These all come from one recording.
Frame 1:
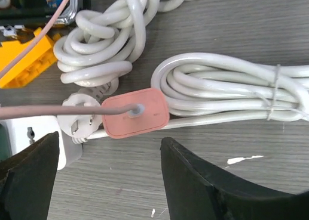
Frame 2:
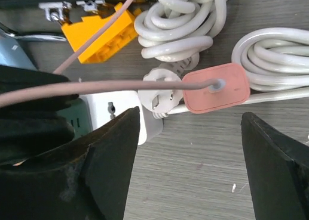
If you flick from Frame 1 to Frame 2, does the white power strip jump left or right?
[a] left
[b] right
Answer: [b] right
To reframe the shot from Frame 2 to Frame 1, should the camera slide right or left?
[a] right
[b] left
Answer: [a] right
